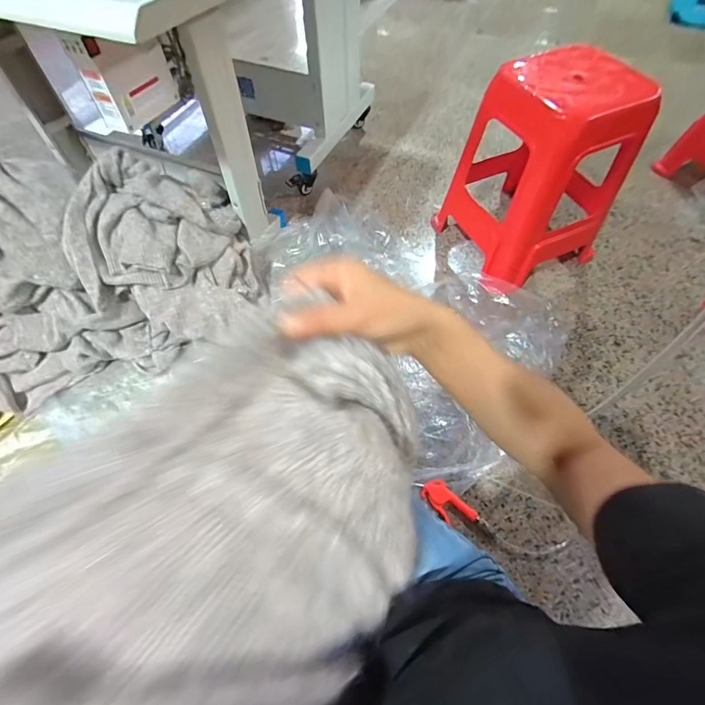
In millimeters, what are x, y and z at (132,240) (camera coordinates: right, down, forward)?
(-561, -285, 943)

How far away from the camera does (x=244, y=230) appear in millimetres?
1144

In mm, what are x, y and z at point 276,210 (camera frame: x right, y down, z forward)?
(-256, -480, 1255)

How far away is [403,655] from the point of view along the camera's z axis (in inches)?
14.22

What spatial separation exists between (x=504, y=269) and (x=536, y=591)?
2.645 feet

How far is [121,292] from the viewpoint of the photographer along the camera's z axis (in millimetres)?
974

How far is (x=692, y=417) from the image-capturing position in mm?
925

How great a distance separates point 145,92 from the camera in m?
0.764

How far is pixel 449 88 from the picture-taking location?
1634 mm

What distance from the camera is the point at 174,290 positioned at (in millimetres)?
991

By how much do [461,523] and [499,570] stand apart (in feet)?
1.104

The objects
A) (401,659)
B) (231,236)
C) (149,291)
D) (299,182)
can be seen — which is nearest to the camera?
(401,659)

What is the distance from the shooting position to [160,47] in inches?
29.91

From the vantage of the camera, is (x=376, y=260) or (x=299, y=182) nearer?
(x=376, y=260)

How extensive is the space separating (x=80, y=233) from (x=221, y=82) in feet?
1.611

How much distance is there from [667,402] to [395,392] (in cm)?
101.9

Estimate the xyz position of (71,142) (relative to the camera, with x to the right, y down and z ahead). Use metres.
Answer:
(-0.938, -0.698, 1.234)

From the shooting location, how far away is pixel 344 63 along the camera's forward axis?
120.9cm

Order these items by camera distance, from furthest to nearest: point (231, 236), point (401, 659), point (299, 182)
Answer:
1. point (299, 182)
2. point (231, 236)
3. point (401, 659)

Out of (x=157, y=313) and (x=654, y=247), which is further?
(x=654, y=247)

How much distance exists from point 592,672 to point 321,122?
4.676ft

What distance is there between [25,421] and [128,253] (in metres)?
0.504

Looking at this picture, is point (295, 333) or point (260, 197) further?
point (260, 197)
